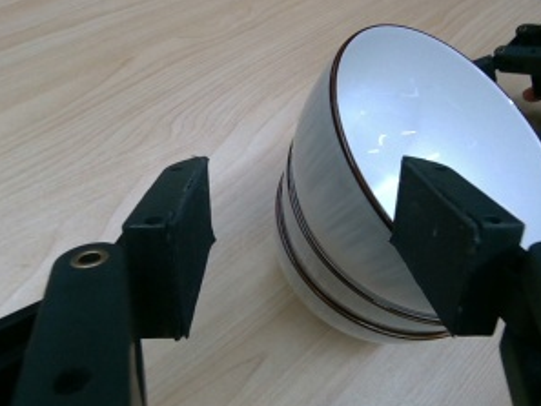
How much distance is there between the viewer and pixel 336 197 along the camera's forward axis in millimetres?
143

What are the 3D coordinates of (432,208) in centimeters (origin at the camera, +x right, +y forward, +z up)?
(3.8, 9.0, -0.1)

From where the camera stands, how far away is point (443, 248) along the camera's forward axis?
86mm

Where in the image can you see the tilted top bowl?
(430,133)

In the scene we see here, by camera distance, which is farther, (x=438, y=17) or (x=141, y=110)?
(x=438, y=17)

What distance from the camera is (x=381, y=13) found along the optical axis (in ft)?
1.24

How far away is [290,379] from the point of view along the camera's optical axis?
0.21 meters

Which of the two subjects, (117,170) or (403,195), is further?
(117,170)

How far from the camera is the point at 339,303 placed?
0.541 ft

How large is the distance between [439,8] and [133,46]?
0.30 metres

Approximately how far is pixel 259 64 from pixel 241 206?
13.2cm

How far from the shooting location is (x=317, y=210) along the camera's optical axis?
0.15 metres

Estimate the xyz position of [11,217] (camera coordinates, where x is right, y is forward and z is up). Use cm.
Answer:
(-15.2, 23.5, -0.9)

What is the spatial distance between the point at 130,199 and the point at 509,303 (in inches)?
8.71

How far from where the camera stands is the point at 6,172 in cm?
24.9

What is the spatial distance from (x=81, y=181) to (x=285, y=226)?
0.480ft

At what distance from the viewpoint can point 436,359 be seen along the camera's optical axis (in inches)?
8.81

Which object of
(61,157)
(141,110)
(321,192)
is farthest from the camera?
(141,110)
